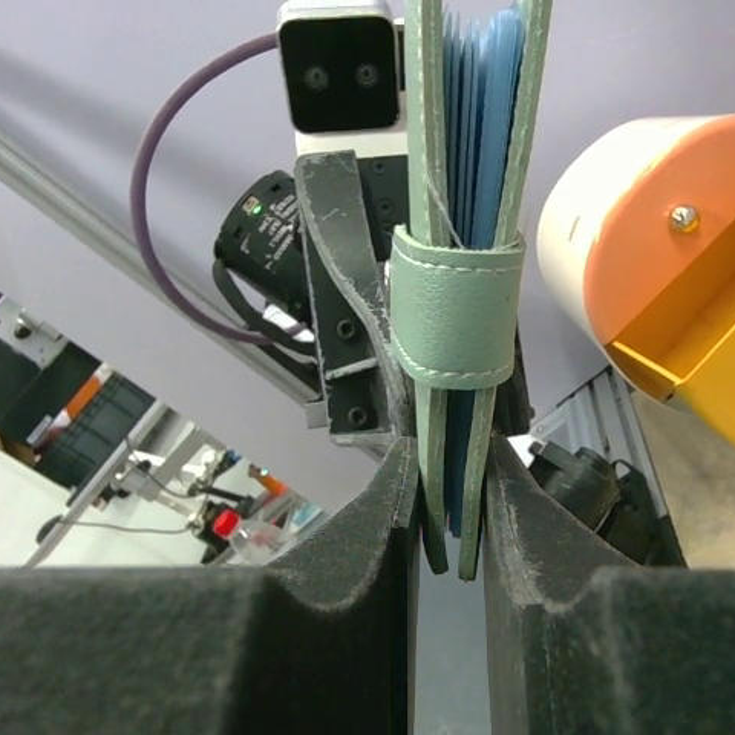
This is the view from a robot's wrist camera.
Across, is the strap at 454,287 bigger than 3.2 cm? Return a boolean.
false
